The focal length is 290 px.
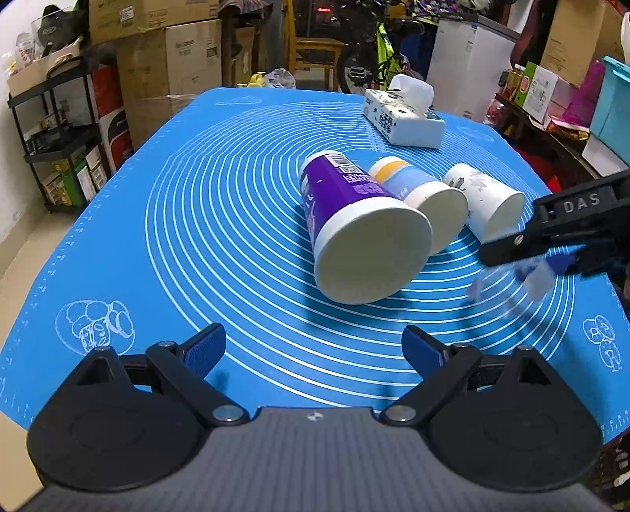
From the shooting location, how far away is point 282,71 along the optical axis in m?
1.61

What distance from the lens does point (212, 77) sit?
1.00 metres

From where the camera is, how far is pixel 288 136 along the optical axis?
1.269ft

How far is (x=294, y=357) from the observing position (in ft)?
0.58

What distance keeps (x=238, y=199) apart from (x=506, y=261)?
23.8cm

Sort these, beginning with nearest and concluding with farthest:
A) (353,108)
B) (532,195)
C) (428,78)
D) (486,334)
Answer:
1. (486,334)
2. (532,195)
3. (353,108)
4. (428,78)

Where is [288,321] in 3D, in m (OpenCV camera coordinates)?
(-0.018, 0.043, 0.194)

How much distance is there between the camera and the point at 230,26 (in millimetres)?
949

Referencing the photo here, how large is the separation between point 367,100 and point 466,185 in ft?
0.92

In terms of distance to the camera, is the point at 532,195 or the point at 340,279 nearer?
the point at 340,279

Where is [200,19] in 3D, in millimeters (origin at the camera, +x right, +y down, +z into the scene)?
(-424, -872, 747)

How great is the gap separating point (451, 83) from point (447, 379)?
5.739ft

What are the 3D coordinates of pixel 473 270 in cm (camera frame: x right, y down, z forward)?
(14.4, 1.2, 24.2)

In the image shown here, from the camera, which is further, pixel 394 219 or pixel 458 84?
pixel 458 84

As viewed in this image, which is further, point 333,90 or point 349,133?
point 333,90

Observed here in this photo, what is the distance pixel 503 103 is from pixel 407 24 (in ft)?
1.90

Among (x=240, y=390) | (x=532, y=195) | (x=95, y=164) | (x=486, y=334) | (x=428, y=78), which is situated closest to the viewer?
(x=240, y=390)

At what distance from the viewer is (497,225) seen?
0.24 m

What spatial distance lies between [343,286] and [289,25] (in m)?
2.04

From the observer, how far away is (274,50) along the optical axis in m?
1.72

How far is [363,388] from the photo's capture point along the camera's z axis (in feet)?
0.54

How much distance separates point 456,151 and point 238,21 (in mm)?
1399

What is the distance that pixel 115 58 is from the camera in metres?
0.70
